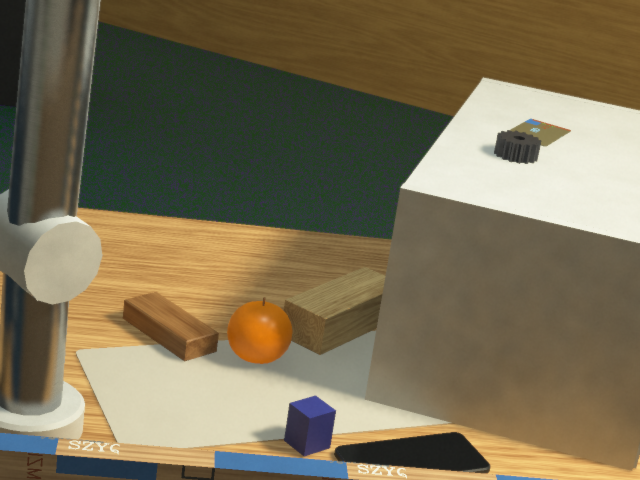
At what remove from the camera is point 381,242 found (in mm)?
1923

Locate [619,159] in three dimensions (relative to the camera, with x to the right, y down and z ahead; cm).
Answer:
(34.3, -9.2, 159.6)

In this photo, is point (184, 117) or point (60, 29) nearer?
point (60, 29)

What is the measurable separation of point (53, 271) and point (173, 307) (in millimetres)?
347

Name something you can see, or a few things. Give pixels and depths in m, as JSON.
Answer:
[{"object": "card", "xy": [542, 131], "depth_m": 1.652}]

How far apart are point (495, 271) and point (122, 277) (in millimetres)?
514

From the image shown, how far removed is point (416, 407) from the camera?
4.906ft

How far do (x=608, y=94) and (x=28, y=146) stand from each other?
3730 mm

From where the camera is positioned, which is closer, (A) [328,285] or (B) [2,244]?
(B) [2,244]

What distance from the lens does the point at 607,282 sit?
1.386m

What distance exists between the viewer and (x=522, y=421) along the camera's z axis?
4.807 ft

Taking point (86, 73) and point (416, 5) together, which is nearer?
point (86, 73)

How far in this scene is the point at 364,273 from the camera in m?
1.699

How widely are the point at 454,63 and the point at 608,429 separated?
3.584 metres

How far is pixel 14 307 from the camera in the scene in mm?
1285

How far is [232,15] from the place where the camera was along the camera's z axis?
5.244 m

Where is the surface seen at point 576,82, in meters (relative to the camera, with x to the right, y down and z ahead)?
(0.875, -0.537, 4.757)

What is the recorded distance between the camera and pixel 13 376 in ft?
4.304
